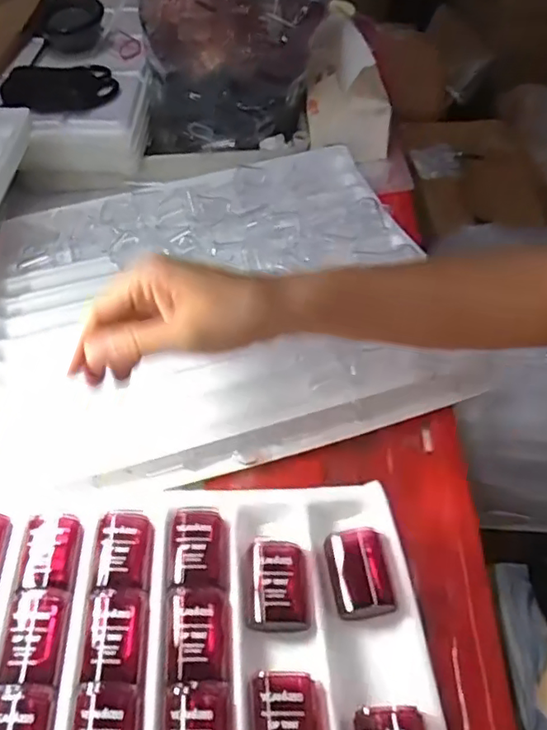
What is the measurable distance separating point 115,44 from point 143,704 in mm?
728

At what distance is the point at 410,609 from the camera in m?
0.322

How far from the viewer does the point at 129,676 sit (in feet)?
0.948

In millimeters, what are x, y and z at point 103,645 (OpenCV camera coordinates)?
(-85, 136, 294)

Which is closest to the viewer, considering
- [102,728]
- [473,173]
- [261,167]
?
[102,728]

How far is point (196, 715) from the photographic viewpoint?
281mm

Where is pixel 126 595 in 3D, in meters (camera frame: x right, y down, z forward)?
(-0.078, 0.119, 0.312)

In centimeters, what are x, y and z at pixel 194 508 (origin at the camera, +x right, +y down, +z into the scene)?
(-4.8, 8.2, 34.9)

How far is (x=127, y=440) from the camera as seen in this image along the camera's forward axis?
44.4 cm

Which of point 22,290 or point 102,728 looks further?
point 22,290

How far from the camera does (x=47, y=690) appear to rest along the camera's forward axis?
285 mm

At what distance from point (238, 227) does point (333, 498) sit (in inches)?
11.80

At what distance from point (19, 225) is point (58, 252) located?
5.8 cm

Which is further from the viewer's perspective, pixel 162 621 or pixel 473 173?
pixel 473 173

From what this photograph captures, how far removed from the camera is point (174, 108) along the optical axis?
63.9 centimetres

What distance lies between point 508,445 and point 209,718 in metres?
0.487

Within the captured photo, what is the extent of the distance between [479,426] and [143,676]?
47.7cm

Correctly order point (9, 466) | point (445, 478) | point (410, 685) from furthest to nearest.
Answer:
point (445, 478) > point (9, 466) > point (410, 685)

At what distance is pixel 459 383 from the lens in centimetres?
47.1

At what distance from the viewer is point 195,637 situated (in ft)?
0.985

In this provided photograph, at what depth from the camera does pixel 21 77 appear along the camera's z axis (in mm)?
589

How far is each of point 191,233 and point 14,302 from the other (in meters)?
0.177

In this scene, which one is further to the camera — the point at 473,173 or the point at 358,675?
the point at 473,173
